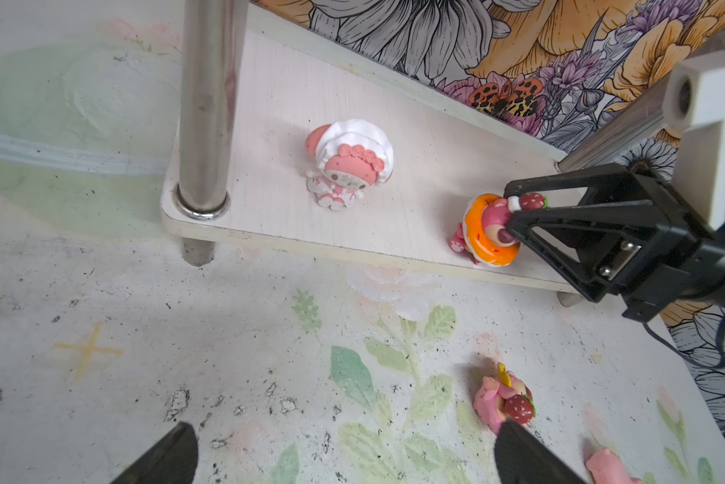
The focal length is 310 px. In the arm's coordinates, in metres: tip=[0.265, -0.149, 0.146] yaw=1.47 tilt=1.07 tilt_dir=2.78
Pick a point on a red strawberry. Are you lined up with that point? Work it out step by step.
Red strawberry: at (518, 405)
Where the gripper would land, going straight down: (256, 457)
Offset right in the image ≈ 0.199 m
Offset up in the image ≈ 0.034 m
Image right, in the arm's axes = (cos(yaw), sin(yaw)) = (cos(1.47), sin(1.47)) = (0.101, 0.995)
Image up, in the arm's axes = (-sin(yaw), cos(yaw)) = (-0.995, 0.101)
Move = offset right * image right + offset up * image up = 0.199 * (0.101, 0.995) + 0.034 * (-0.995, 0.101) = (-0.014, 0.201) m
Target = tip + move = (0.265, -0.149) + (-0.014, 0.201) = (0.251, 0.052) m
Length of the move = sqrt((-0.014)^2 + 0.201^2) = 0.201 m
Lined up (within 0.02 m)? 0.201 >= 0.02, so no
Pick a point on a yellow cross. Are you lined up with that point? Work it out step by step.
Yellow cross: at (89, 348)
Where the gripper would land, going straight down: (256, 457)
Offset right in the image ≈ -0.107 m
Offset up in the image ≈ 0.052 m
Image right, in the arm's axes = (cos(yaw), sin(yaw)) = (cos(1.47), sin(1.47)) = (0.101, 0.995)
Image up, in the arm's axes = (-sin(yaw), cos(yaw)) = (-0.995, 0.101)
Move = offset right * image right + offset up * image up = -0.107 * (0.101, 0.995) + 0.052 * (-0.995, 0.101) = (-0.063, -0.101) m
Target = tip + move = (0.265, -0.149) + (-0.063, -0.101) = (0.202, -0.250) m
Length of the move = sqrt((-0.063)^2 + (-0.101)^2) = 0.119 m
Lined up (within 0.02 m)? 0.119 >= 0.02, so no
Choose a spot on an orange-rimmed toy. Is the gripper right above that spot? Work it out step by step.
Orange-rimmed toy: at (490, 254)
Where the gripper would land, going straight down: (256, 457)
Offset right in the image ≈ 0.140 m
Offset up in the image ≈ 0.125 m
Image right, in the arm's axes = (cos(yaw), sin(yaw)) = (cos(1.47), sin(1.47)) = (0.101, 0.995)
Image up, in the arm's axes = (-sin(yaw), cos(yaw)) = (-0.995, 0.101)
Move = offset right * image right + offset up * image up = 0.140 * (0.101, 0.995) + 0.125 * (-0.995, 0.101) = (-0.110, 0.152) m
Target = tip + move = (0.265, -0.149) + (-0.110, 0.152) = (0.155, 0.003) m
Length of the move = sqrt((-0.110)^2 + 0.152^2) = 0.188 m
Lined up (within 0.02 m)? 0.188 >= 0.02, so no
